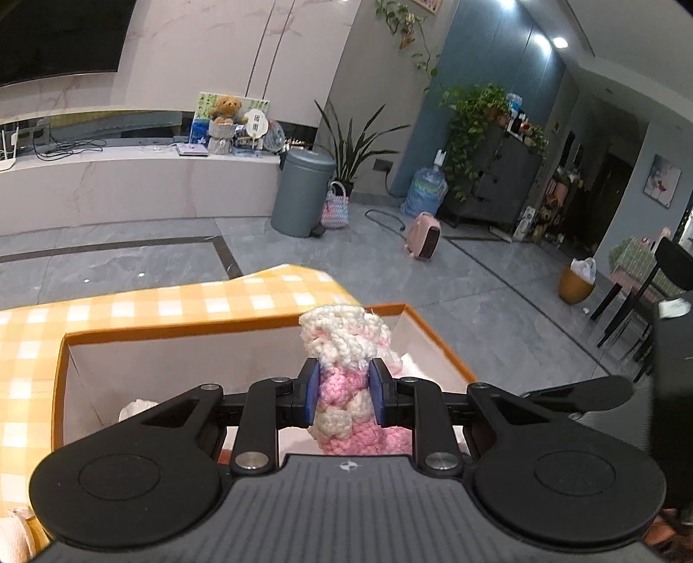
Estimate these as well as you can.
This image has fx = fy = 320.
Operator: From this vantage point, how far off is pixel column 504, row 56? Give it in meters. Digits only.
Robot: 1.99
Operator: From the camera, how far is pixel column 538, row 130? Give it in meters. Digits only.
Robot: 2.51
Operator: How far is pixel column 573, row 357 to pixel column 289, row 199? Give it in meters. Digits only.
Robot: 1.66
